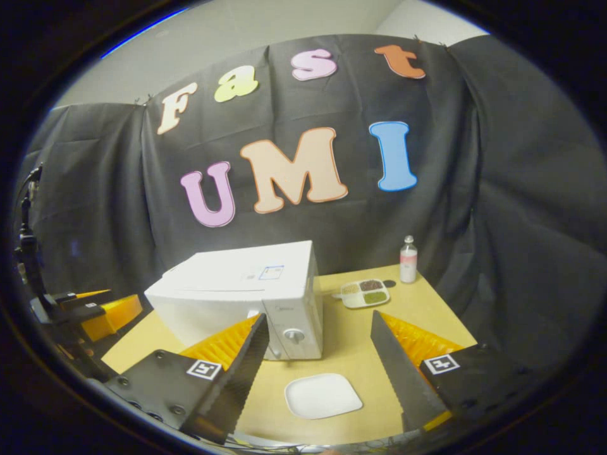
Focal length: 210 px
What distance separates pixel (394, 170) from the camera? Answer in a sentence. The camera sees pixel (394, 170) at a depth of 65.6 cm.
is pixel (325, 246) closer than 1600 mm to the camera yep
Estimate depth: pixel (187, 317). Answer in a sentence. From the viewpoint of this photo, pixel (187, 317) is 37.1 cm away.
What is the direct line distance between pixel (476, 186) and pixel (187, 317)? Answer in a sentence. The direct distance between pixel (476, 186) and pixel (187, 317) works out to 109.7 cm.
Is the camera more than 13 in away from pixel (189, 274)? yep
